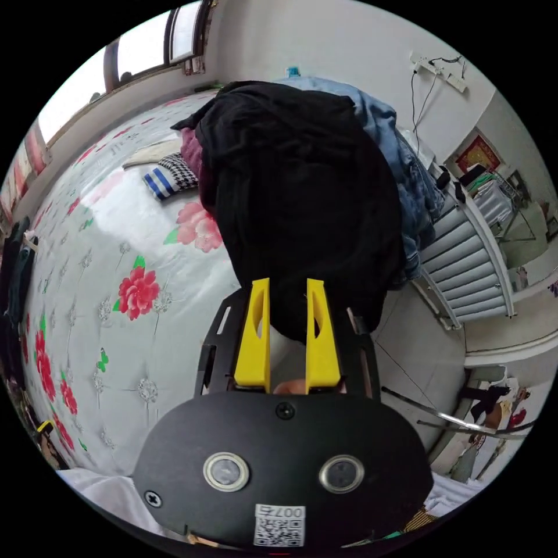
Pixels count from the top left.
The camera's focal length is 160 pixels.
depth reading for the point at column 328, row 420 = 4 cm.
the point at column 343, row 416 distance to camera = 4 cm.
